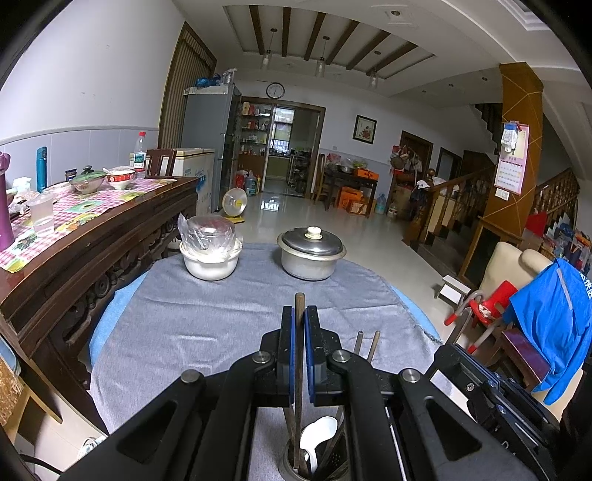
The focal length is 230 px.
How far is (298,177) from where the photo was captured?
4.949m

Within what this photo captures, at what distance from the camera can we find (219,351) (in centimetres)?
39.5

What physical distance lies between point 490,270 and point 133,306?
2.230 m

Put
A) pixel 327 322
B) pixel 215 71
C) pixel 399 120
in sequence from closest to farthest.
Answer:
pixel 327 322, pixel 215 71, pixel 399 120

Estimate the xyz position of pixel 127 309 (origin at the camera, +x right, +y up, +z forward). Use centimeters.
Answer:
(-39.1, -12.9, 41.2)

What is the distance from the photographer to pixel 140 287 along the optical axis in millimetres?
492

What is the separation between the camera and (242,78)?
3.481 metres

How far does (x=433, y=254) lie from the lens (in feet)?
8.737

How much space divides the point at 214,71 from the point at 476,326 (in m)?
5.116

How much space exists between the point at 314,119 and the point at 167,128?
322.7 cm

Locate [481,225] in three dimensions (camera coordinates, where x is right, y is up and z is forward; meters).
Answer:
(1.862, 0.283, 1.690)

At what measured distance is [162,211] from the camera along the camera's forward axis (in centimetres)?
66.6

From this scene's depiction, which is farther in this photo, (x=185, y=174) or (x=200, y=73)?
(x=200, y=73)

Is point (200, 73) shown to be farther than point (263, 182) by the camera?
No

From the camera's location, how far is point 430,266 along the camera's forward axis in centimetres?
252.8

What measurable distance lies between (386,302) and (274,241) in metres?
1.921

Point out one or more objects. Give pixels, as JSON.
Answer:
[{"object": "upright chopstick", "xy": [299, 355]}]

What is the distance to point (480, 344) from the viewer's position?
41.16 inches
